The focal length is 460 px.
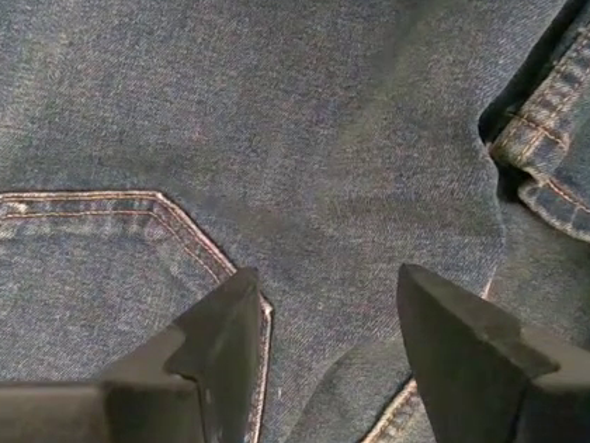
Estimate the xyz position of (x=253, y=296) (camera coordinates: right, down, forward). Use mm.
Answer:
(-8, 15, 90)

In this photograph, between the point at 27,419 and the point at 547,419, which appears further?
the point at 547,419

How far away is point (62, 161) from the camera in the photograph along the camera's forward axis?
16.2cm

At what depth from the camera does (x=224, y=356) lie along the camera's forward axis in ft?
0.223

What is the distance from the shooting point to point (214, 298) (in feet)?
0.276

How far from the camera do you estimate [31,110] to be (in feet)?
0.513

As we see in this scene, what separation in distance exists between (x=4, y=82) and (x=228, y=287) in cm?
12.7

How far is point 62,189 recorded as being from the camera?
0.163 metres

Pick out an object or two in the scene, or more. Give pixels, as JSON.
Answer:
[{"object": "back pocket", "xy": [73, 274]}]

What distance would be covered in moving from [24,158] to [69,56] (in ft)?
0.130

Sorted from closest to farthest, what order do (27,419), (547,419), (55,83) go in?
(27,419) < (547,419) < (55,83)

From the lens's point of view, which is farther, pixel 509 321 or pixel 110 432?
pixel 509 321

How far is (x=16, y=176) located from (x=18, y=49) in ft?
0.146

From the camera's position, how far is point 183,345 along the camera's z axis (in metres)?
0.066

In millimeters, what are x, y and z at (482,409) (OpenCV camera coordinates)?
(29, 29, 71)

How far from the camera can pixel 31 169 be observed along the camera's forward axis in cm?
16.1

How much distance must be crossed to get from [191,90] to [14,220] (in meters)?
0.079

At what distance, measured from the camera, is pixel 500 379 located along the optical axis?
66 mm
